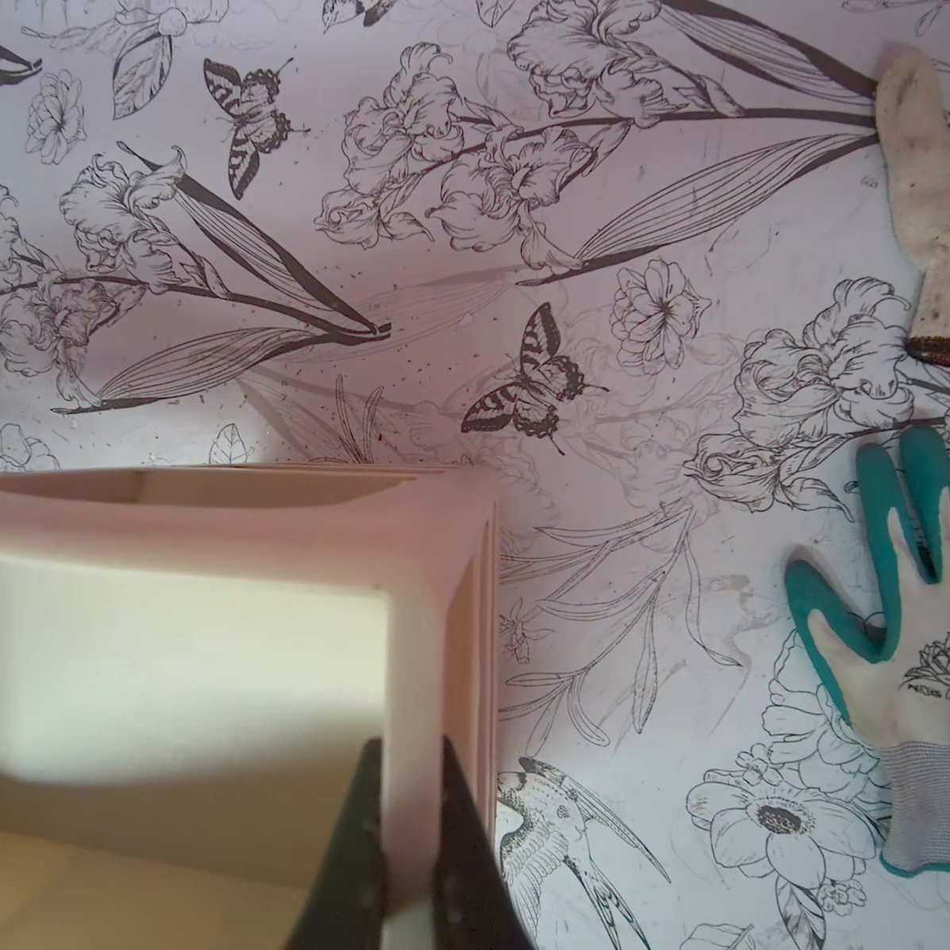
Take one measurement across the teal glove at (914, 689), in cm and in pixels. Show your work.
True size ≈ 22.8 cm
Endpoints: (900, 873), (935, 432)
Size in pixels = sqrt((935 - 900)^2 + (873 - 432)^2) = 442 px
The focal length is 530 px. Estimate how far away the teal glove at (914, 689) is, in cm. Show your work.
Distance = focal length * true size / size in pixels = 530 * 22.8 / 442 = 27.3 cm
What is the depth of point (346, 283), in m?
0.37
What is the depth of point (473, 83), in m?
0.35
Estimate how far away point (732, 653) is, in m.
0.32
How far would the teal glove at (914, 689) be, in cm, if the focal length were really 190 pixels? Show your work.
Distance = focal length * true size / size in pixels = 190 * 22.8 / 442 = 9.8 cm
